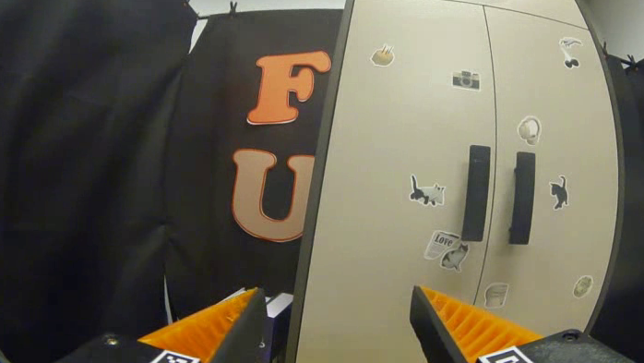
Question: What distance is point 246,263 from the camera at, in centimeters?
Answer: ~93.8 centimeters

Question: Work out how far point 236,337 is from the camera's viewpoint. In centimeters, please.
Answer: ~10.3 centimeters

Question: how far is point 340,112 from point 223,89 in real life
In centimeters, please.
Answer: ~72.6 centimeters

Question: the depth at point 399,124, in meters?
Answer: ~0.399 meters

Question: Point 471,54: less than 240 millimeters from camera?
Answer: No

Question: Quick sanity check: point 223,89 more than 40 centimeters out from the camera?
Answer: Yes

